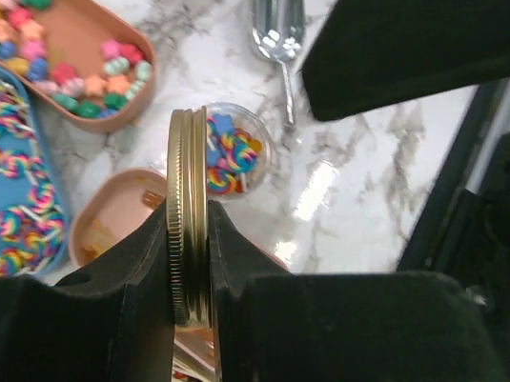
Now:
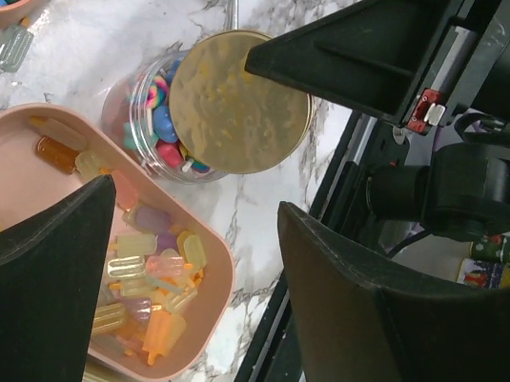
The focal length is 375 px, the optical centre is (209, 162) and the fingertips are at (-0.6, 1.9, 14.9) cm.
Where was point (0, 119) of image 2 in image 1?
[113, 180]
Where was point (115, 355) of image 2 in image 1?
[202, 355]
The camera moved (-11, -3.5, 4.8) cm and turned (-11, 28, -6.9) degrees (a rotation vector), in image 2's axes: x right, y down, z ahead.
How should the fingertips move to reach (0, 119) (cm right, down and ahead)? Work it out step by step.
Same point in image 1: (113, 180)
Lens distortion: small
With the camera's turn undone = (113, 180) rotated by (11, -28, 6.9) degrees = (-134, 71)
Disparity in x = -134 − 0 = -134 px
Pixels from centre = -134 − 209 = -343 px
Depth = (focal length × move right − pixels from centre × move ahead) ÷ disparity = (375 × (-11) − (-343) × 4.8) ÷ (-134) = (-4125 − (-1646.4)) ÷ (-134) = -2478.6 ÷ (-134) = 18.5 cm
Right of the camera ≈ -10.5 cm
Down from the camera ≈ -2.2 cm
From the fingertips = (right, down, depth) − fingertips = (-10.5, -2.2, 18.5) − (-0.6, 1.9, 14.9) = (-9.9, -4.1, 3.6) cm
Between the fingers? no
